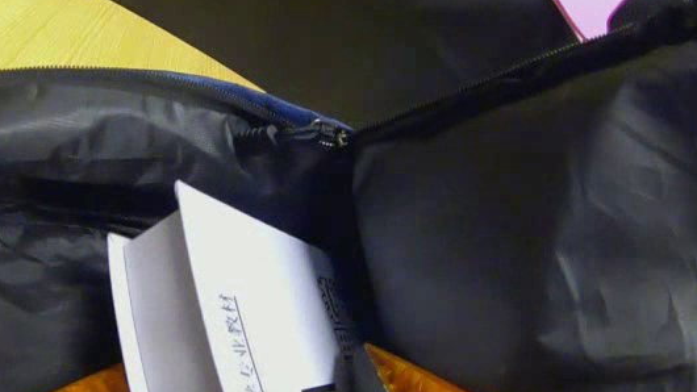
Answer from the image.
Pixel <226, 313> sits 99 millimeters from the camera.
Of the two, pixel <243, 145> and pixel <238, 46>, the one nearest the camera is pixel <243, 145>.
The z-distance from the camera to pixel <121, 98> is 119 millimeters.
The photo places pixel <354, 92> at a depth of 480 millimeters.
The distance from the camera to pixel <254, 50> is 413 millimeters.
Pixel <422, 66> has a depth from the camera of 461 millimeters.
